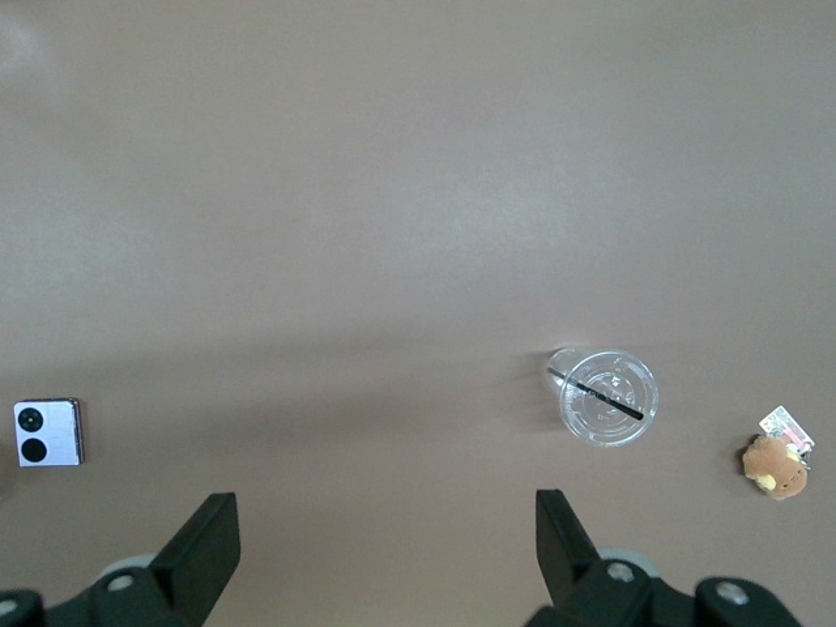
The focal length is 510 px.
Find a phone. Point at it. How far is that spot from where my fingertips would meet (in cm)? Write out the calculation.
Where the fingertips would meet: at (387, 499), depth: about 16.4 cm
Phone: at (50, 433), depth: about 63.1 cm
Forward = object depth - fingertip depth = 63.1 - 16.4 = 46.7 cm
Right of the fingertips: about -45.6 cm
Down from the fingertips: about 8.8 cm
Distance = sqrt(forward^2 + right^2 + down^2) = sqrt(46.7^2 + (-45.6)^2 + 8.8^2) = 65.9 cm
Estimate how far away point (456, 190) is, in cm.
61.9
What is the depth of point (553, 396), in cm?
64.3
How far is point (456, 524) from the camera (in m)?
0.659
